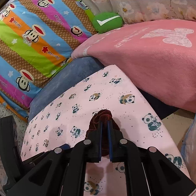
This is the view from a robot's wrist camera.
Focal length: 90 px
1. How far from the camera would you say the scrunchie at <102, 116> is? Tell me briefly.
Looks like 0.143 metres.
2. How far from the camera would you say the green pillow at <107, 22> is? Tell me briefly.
Looks like 0.778 metres.
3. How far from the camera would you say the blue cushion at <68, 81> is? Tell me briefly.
Looks like 0.597 metres.
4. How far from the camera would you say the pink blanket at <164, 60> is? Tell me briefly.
Looks like 0.204 metres.
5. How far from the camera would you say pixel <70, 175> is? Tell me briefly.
Looks like 0.041 metres.
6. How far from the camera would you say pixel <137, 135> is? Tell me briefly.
Looks like 0.135 metres.
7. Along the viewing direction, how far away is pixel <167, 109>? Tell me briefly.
0.335 metres or so.
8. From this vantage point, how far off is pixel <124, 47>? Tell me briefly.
Estimated at 0.319 metres.
